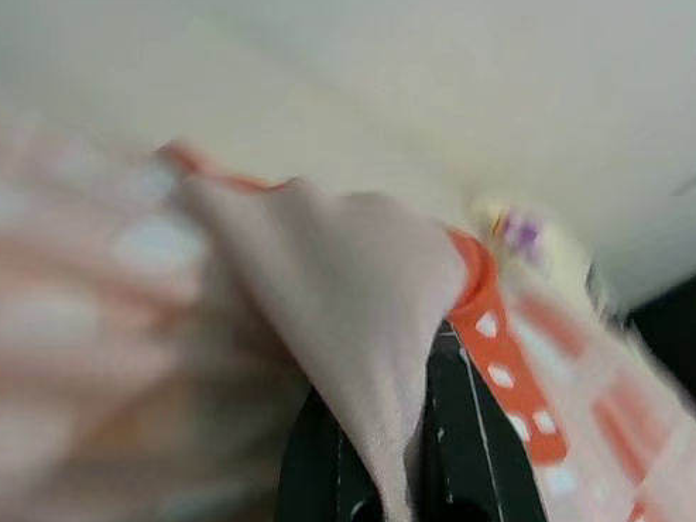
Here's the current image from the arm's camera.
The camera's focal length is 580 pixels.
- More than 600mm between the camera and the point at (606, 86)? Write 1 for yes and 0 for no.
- 1
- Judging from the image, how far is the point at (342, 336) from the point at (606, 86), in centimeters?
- ~91.2cm
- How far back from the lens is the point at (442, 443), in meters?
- Somewhere near 0.071m.
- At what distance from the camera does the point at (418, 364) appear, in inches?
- 3.1in.
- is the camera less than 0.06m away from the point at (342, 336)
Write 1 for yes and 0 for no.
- 0
